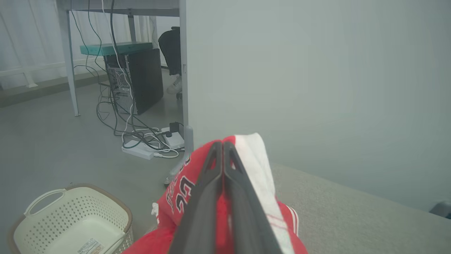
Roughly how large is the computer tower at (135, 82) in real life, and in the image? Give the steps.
Real span ≈ 46.2 cm
Endpoints: (131, 53), (140, 114)
Span in the image = sqrt((140 - 131)^2 + (114 - 53)^2) = 62 px
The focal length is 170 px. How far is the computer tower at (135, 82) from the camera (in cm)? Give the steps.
Depth = focal length * real span / span in the image = 170 * 46.2 / 62 = 126.7 cm
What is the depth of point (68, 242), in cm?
54.8
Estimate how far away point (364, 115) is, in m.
0.50
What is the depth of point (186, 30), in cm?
59.6
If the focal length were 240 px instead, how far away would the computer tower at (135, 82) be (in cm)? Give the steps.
Depth = focal length * real span / span in the image = 240 * 46.2 / 62 = 178.8 cm
